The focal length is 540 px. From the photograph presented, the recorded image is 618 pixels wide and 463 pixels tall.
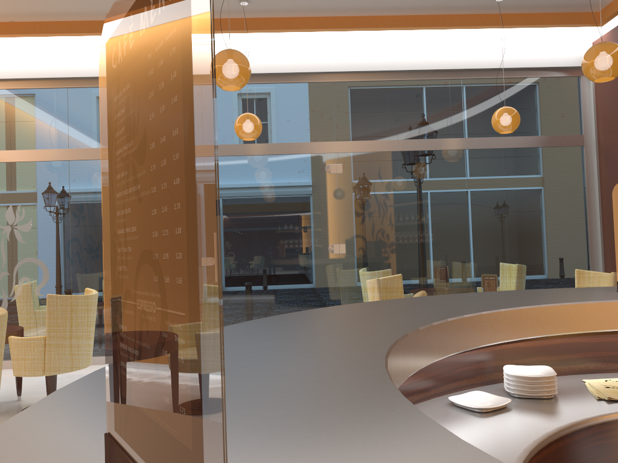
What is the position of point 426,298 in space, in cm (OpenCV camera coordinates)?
(45, 25, 204)

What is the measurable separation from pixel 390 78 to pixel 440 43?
2.47ft

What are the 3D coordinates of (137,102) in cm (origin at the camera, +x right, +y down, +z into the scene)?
(-13, -10, 40)

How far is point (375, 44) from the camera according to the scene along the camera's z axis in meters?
6.67

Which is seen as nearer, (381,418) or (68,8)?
(381,418)

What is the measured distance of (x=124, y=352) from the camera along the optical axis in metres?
0.44

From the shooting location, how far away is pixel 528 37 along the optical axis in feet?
22.1

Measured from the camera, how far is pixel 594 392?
65.5 inches

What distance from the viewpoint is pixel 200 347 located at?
30 cm

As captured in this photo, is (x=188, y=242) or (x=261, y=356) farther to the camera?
(x=261, y=356)

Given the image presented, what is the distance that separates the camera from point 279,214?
663 centimetres

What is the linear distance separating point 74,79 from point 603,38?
6509mm

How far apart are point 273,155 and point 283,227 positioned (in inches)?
35.6

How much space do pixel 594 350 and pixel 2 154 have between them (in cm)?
675

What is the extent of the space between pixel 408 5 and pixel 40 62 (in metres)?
4.44

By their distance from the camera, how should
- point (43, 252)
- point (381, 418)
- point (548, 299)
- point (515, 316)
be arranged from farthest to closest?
point (43, 252) > point (548, 299) > point (515, 316) > point (381, 418)

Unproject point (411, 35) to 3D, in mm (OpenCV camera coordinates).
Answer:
(1254, -2401, 6561)

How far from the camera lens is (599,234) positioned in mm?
6728

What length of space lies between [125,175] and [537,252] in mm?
7021

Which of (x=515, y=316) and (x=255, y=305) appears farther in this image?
(x=255, y=305)

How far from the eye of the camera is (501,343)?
5.48 ft

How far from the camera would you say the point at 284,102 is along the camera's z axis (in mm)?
6687

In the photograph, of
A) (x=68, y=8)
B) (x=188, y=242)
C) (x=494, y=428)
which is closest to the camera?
(x=188, y=242)
